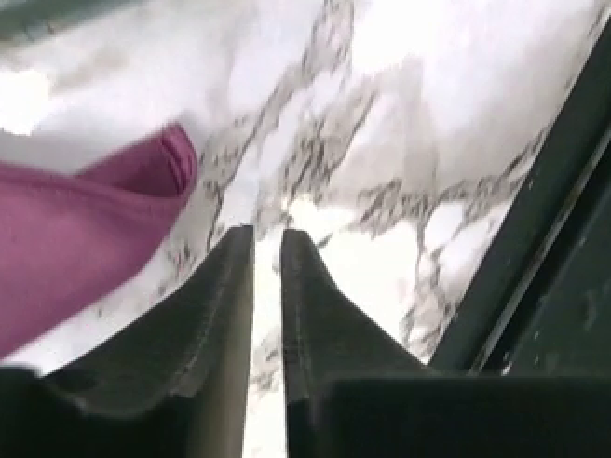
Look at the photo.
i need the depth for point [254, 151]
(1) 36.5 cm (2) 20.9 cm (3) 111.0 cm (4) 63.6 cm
(2) 20.9 cm
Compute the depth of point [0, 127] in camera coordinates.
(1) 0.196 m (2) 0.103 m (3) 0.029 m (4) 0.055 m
(1) 0.196 m
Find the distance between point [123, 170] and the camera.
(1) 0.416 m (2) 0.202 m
(2) 0.202 m
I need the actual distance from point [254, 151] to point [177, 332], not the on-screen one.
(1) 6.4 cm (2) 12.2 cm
(2) 12.2 cm
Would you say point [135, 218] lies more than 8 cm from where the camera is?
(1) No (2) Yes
(2) Yes
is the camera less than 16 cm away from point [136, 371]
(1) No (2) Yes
(2) Yes
